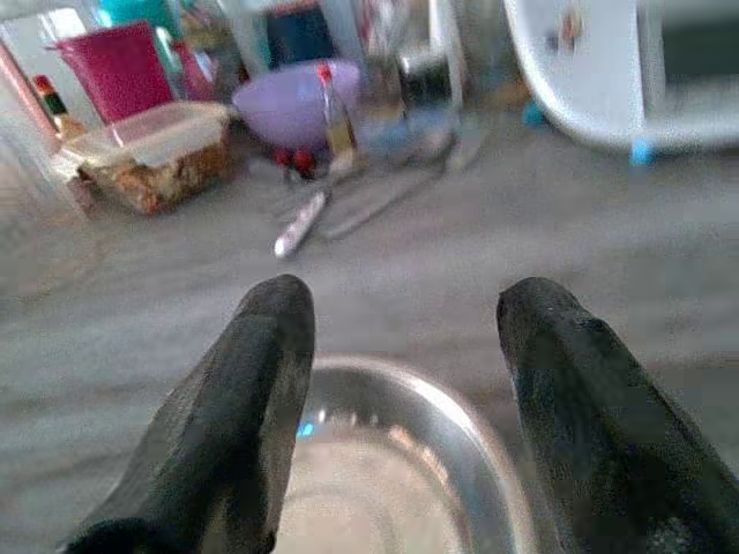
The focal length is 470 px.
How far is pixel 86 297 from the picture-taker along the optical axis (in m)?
0.333

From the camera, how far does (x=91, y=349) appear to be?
280mm

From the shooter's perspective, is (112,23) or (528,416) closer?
(528,416)

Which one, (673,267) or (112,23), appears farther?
(112,23)

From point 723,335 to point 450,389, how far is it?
115 mm

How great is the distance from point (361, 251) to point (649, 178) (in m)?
0.195

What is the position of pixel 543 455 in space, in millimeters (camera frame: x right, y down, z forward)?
(29, 30, 76)

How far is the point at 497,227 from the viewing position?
0.975 ft

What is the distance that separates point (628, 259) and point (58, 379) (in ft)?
1.045

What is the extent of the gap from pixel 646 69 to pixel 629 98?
0.021 meters

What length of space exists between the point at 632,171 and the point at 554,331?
0.292m

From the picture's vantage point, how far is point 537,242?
275mm

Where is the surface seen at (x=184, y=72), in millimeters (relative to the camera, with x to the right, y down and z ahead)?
(-223, -238, 568)

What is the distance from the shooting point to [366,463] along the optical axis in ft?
0.585

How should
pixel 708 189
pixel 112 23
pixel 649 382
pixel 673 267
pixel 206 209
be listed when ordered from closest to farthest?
pixel 649 382, pixel 673 267, pixel 708 189, pixel 206 209, pixel 112 23

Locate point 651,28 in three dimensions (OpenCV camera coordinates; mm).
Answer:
(189, -160, 312)

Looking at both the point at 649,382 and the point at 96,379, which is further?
the point at 96,379

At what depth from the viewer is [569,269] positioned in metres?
0.250

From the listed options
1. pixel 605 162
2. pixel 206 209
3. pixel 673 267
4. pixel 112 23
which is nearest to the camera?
pixel 673 267

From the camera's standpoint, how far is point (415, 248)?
0.298 m

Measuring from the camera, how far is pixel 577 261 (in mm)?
254

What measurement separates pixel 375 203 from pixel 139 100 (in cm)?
33.3

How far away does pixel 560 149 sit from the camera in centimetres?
36.9
